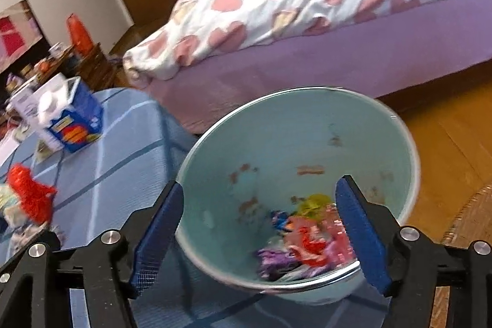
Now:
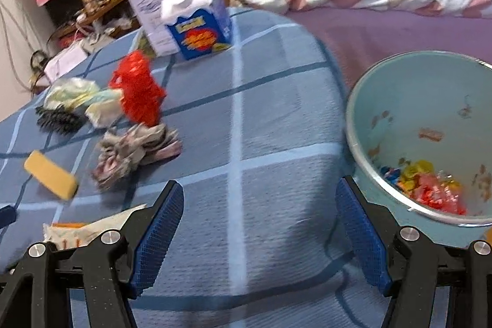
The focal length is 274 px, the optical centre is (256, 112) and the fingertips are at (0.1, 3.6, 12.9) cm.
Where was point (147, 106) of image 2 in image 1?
[37, 206]
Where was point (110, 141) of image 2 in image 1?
[16, 241]
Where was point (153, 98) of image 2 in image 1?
[41, 199]
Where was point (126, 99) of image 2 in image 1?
[22, 203]
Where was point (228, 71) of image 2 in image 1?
[94, 163]
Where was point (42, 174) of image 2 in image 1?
out of view
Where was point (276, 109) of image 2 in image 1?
[120, 196]
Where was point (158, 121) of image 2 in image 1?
[49, 218]
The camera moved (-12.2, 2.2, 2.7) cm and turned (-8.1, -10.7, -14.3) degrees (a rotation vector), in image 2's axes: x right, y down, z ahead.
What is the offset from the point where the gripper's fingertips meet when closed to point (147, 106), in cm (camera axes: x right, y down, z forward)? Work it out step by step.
In image 1: (37, 206)
Lens distortion: too large to triangulate
Depth ~ 27.5 cm
Right of the camera ~ -11.6 cm
Down from the camera ~ -0.7 cm
From the fingertips = (right, down, depth) - fingertips = (-11.6, -0.7, 27.5) - (0.1, 3.6, 12.9) = (-11.7, -4.3, 14.6) cm
Between the fingers? no
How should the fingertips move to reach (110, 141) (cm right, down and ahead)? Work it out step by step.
In image 1: (16, 241)
Lens distortion: too large to triangulate
Depth ~ 23.6 cm
Right of the camera ~ -14.1 cm
Down from the camera ~ 2.8 cm
From the fingertips = (right, down, depth) - fingertips = (-14.1, 2.8, 23.6) - (0.1, 3.6, 12.9) = (-14.2, -0.8, 10.7) cm
Between the fingers? no
